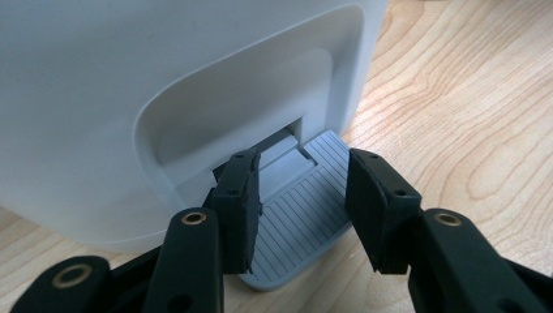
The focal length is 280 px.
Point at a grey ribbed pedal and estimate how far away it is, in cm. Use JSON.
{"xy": [304, 221], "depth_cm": 9.7}
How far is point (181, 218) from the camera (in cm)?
6.6
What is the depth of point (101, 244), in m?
0.096
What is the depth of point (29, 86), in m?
0.045
